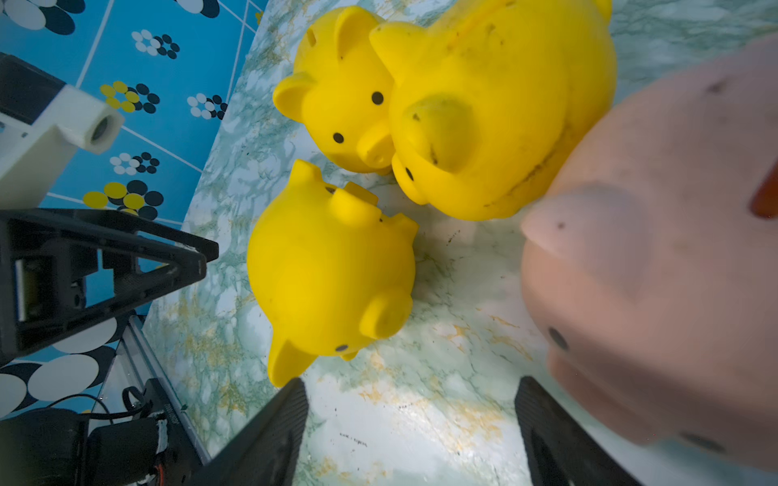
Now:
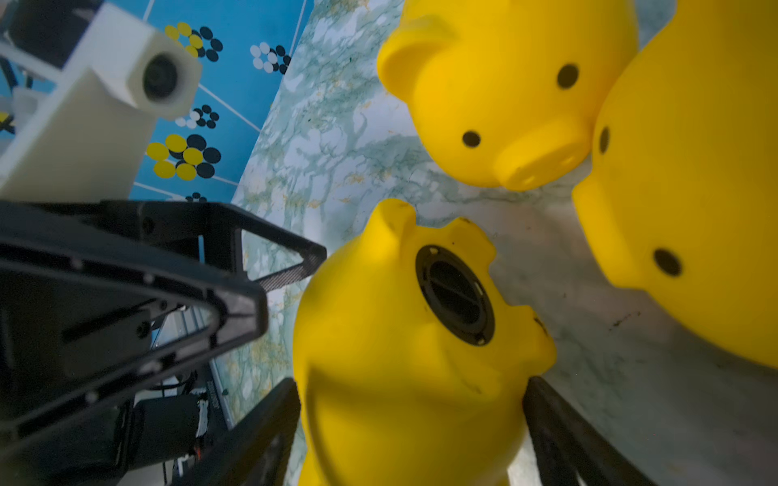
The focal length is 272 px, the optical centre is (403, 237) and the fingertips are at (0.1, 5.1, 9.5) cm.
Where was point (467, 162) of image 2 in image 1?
[341, 152]
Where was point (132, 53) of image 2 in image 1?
[89, 118]
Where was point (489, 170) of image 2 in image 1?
[356, 157]
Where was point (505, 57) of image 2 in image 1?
[342, 91]
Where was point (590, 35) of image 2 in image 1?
[383, 76]
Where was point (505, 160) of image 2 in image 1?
[360, 148]
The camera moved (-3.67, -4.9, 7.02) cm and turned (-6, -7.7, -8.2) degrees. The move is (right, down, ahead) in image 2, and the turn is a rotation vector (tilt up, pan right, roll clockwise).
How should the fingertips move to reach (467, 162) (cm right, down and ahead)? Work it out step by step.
In image 1: (341, 152)
Lens distortion: small
Without the rotation = (341, 152) rotated by (6, 7.7, 8.2) degrees = (392, 116)
Parallax in x = 392 - 467 = -75 px
Pixels from centre = 392 - 403 = -11 px
Depth = (focal length · move right - pixels from centre · move ahead) / parallax = (272 · (-3.67) - (-11) · 7.02) / (-75) = (-998.24 - (-77.22)) / (-75) = -921.02 / (-75) = 12.3 cm
Right of the camera ≈ 2.9 cm
Down from the camera ≈ -3.2 cm
From the fingertips = (right, down, depth) - fingertips = (2.9, -3.2, 12.3) - (0.1, 5.1, 9.5) = (2.8, -8.3, 2.8) cm
Between the fingers? no
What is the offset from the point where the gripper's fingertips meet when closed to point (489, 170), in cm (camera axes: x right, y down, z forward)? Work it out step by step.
In image 1: (356, 157)
Lens distortion: small
Without the rotation = (356, 157) rotated by (6, 7.7, 8.2) degrees = (406, 123)
Parallax in x = 406 - 489 = -83 px
Pixels from centre = 406 - 403 = 3 px
Depth = (focal length · move right - pixels from centre · move ahead) / parallax = (272 · (-3.67) - 3 · 7.02) / (-83) = (-998.24 - 21.06) / (-83) = -1019.3 / (-83) = 12.3 cm
Right of the camera ≈ 3.9 cm
Down from the camera ≈ -2.8 cm
From the fingertips = (right, down, depth) - fingertips = (3.9, -2.8, 12.3) - (0.1, 5.1, 9.5) = (3.8, -7.9, 2.8) cm
Between the fingers? no
